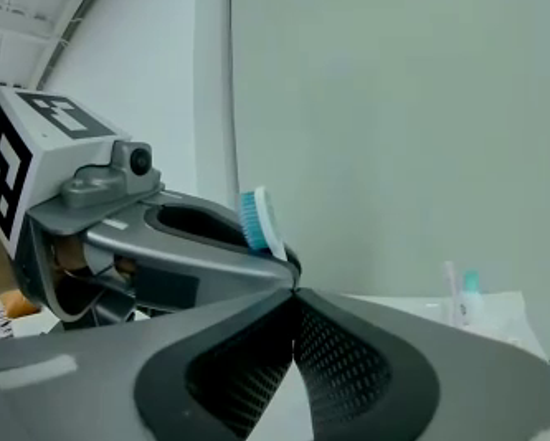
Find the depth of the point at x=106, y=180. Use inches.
5.0 inches
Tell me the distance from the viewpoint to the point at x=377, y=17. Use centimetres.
53.4 centimetres
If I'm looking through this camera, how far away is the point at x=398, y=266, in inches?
25.1 inches
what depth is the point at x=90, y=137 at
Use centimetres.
12.2 centimetres
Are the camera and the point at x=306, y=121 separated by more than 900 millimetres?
no
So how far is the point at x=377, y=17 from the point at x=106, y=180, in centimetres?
79.0 centimetres
